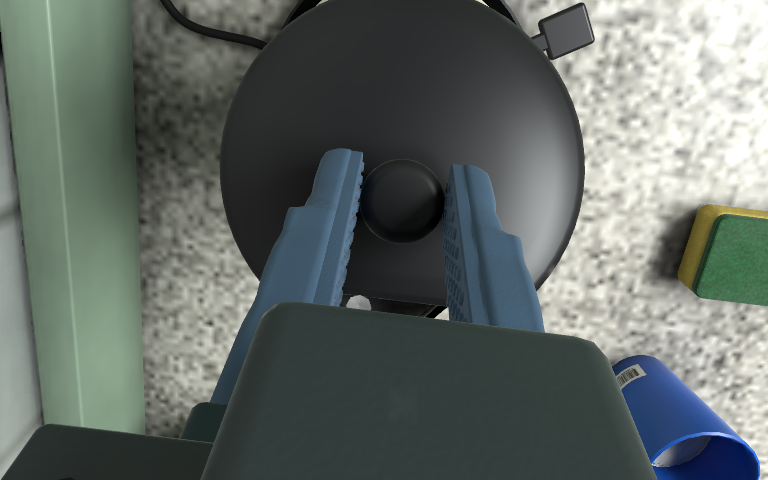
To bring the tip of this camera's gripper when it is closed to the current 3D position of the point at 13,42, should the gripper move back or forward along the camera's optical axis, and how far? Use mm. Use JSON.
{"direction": "forward", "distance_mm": 139}

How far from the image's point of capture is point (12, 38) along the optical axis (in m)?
0.31

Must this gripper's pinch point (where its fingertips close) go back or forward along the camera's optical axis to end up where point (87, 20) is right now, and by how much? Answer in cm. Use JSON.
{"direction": "forward", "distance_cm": 17.1}

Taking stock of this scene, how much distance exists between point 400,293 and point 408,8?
0.09 m

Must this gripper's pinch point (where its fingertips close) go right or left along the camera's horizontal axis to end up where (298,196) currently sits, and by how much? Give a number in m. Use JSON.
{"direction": "left", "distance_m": 0.032}

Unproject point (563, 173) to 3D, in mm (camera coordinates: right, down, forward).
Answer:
(57, -21, 181)

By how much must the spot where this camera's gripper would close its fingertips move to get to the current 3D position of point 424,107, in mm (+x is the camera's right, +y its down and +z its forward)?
(7, -24, 9)

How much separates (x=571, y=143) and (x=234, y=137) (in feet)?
0.35

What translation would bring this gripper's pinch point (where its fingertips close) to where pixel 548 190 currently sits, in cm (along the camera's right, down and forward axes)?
(4.6, 0.1, 1.2)

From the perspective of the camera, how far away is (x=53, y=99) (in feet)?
1.04

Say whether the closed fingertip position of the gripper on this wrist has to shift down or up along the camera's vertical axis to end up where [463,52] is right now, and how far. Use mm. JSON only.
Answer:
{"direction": "up", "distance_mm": 42}

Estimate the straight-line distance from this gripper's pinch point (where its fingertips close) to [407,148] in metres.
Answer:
0.01

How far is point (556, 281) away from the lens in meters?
0.46

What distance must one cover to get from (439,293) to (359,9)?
9.3cm

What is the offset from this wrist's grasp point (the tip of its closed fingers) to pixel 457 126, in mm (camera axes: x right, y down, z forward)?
(17, -19, 9)

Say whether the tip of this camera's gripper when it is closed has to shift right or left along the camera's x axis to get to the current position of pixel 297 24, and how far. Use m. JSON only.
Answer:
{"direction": "left", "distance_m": 0.033}

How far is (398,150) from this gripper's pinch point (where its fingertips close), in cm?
1.4

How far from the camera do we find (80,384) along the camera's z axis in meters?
0.39

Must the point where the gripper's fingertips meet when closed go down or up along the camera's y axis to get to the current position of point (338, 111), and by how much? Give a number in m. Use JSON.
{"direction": "up", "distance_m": 0.023}

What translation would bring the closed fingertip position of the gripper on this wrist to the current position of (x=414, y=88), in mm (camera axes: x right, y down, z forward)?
(4, -30, 9)
